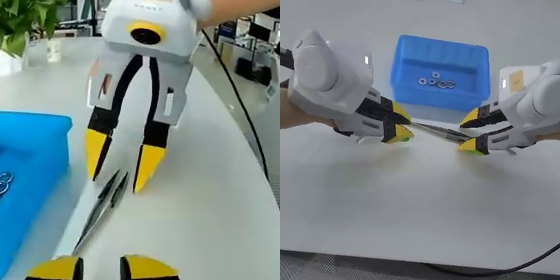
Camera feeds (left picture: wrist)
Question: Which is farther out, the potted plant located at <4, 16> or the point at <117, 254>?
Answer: potted plant located at <4, 16>

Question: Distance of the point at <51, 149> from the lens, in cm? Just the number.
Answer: 17.5

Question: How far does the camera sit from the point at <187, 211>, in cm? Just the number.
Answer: 18.9

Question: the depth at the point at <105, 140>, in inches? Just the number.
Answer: 7.5

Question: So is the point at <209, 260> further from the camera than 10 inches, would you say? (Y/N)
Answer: N.

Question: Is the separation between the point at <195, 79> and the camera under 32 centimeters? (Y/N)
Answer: N.

